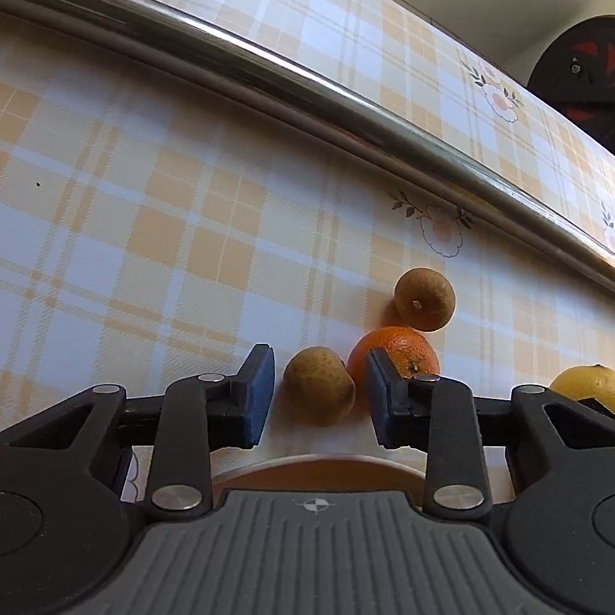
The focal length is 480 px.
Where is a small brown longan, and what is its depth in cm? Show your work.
Position in the image: (423, 295)
Edge pixels: (394, 299), (455, 299)
Apparent size = 455 - 394 = 61 px
Physical size ≈ 2.8 cm
Distance = focal length · physical size / apparent size = 480 · 2.8 / 61 = 22.0 cm
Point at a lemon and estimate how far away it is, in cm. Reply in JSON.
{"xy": [583, 381], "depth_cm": 21.2}
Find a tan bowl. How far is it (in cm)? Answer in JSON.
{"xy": [310, 473], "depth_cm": 14.3}
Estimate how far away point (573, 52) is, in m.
1.12
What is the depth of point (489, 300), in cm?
25.8
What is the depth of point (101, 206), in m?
0.17
